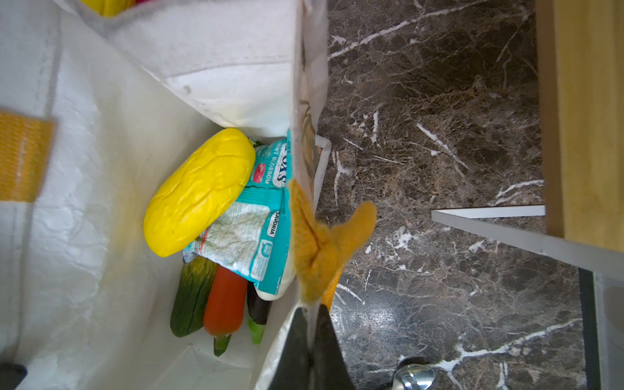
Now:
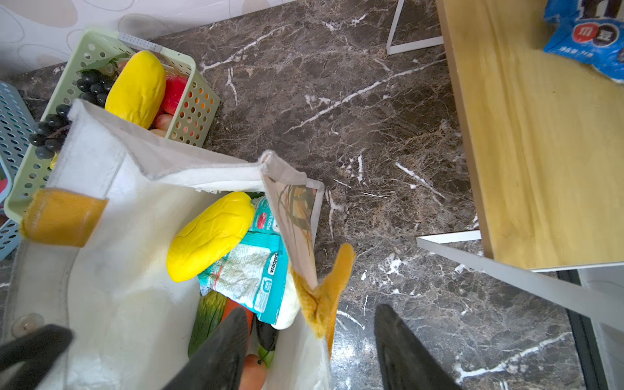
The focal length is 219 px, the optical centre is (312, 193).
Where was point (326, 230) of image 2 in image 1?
[330, 196]
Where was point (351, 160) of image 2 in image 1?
[365, 116]
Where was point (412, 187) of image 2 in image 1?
[433, 154]
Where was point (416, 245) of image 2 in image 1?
[430, 219]
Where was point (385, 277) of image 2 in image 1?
[392, 251]
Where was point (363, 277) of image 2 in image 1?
[367, 250]
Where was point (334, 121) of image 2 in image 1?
[349, 67]
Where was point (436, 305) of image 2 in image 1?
[444, 283]
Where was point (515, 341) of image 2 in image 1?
[522, 324]
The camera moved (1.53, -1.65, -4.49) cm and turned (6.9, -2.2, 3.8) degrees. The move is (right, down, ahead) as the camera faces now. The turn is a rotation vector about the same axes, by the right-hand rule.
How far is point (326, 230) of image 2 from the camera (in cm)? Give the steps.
Same point in image 1: (330, 196)
Lens distortion: small
Corrected for the turn = (330, 196) rotated by (-6.9, 2.2, -3.8) degrees = (340, 221)
Disparity in x = 340 - 326 = 14 px
Pixels from centre = 340 - 312 = 28 px
Depth = (focal length × move right - pixels from centre × move ahead) / disparity = (219 × 1.53 - 28 × (-4.49)) / 14 = (335.07 - (-125.72)) / 14 = 460.79 / 14 = 32.9 cm
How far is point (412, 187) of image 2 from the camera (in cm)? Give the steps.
Same point in image 1: (433, 154)
Lens distortion: small
Corrected for the turn = (433, 154) rotated by (-6.9, 2.2, -3.8) degrees = (440, 172)
Disparity in x = 440 - 412 = 28 px
Pixels from centre = 440 - 312 = 128 px
Depth = (focal length × move right - pixels from centre × move ahead) / disparity = (219 × 1.53 - 128 × (-4.49)) / 28 = (335.07 - (-574.72)) / 28 = 909.79 / 28 = 32.5 cm
